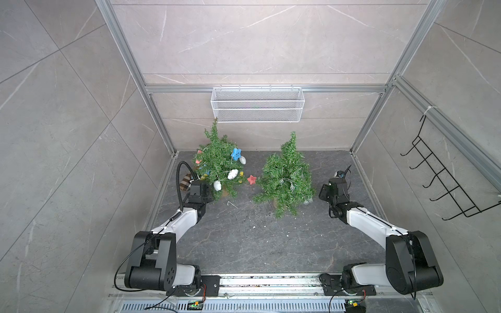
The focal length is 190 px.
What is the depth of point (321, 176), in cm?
110.8
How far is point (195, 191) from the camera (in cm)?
70.7
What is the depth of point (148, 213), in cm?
101.0
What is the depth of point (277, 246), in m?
0.854
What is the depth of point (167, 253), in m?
0.437
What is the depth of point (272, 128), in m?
1.148
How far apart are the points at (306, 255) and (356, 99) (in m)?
0.825
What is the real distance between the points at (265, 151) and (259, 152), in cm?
4.0
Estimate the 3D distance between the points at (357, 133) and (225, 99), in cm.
82.9
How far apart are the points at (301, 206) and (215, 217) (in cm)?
44.3
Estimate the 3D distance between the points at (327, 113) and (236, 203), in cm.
70.6
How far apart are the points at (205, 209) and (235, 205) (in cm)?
28.6
